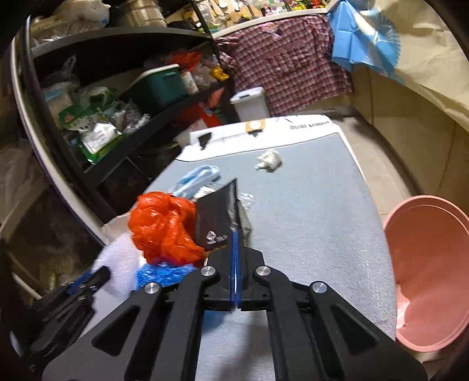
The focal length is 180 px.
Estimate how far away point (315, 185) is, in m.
0.248
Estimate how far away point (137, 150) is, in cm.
61.5
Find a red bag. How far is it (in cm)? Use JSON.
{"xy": [161, 226], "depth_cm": 17.6}
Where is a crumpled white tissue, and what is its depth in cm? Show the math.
Location: (270, 160)
Edge pixels: (258, 169), (279, 154)
Apparent size = √((279 - 258)² + (169 - 154)²) = 26 px
Physical size ≈ 4.9 cm
Distance from the camera = focal length · physical size / apparent size = 180 · 4.9 / 26 = 33.9 cm
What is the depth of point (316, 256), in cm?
16.8
